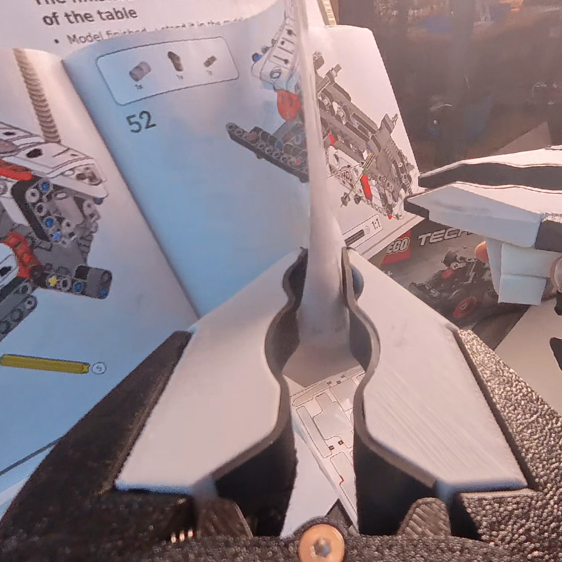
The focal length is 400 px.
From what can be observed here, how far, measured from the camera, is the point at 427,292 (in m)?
0.36

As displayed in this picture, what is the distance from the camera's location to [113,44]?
168mm

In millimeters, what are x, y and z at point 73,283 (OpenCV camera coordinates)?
(-72, 2, 155)

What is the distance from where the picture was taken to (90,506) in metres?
0.06

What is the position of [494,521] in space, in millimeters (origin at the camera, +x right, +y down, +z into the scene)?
(32, 36, 54)

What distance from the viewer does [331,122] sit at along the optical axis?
22.3 cm

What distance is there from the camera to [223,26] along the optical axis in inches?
7.56

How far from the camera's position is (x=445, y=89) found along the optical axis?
0.48 metres

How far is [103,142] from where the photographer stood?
0.548 ft

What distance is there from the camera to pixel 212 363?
0.293ft

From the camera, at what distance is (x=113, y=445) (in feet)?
0.24

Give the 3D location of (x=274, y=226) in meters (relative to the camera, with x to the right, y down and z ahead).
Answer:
(-0.001, -0.026, 0.200)
